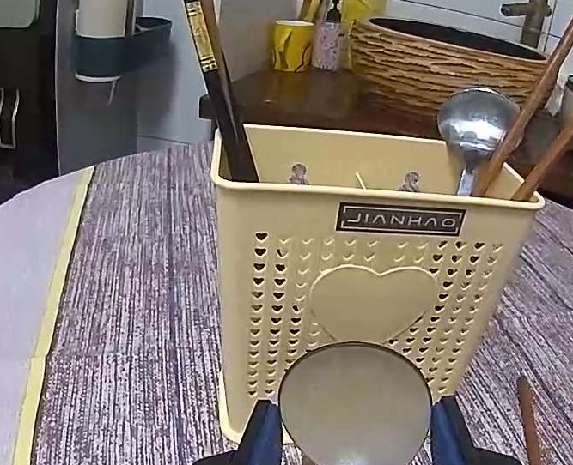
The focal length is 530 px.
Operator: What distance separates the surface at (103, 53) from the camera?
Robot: 0.718 meters
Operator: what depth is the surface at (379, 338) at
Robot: 0.239 meters
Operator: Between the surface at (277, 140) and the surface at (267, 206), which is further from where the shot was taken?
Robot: the surface at (277, 140)
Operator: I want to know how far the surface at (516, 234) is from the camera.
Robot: 0.214 meters
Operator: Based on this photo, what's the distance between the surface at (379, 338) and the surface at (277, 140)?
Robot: 0.107 meters
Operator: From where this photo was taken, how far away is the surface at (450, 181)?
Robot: 0.270 meters
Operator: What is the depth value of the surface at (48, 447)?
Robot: 0.252 meters
